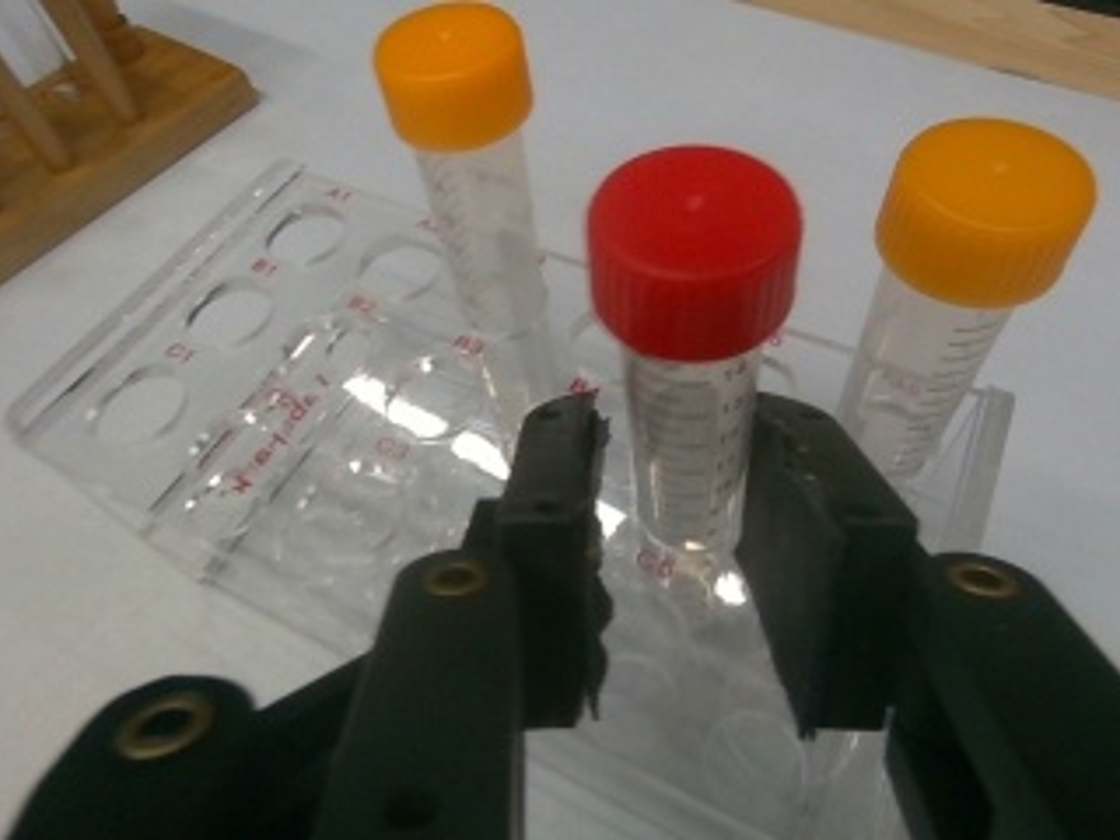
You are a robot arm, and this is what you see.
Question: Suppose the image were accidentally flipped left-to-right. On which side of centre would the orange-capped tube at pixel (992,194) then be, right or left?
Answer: left

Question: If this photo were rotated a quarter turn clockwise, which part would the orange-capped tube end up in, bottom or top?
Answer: bottom

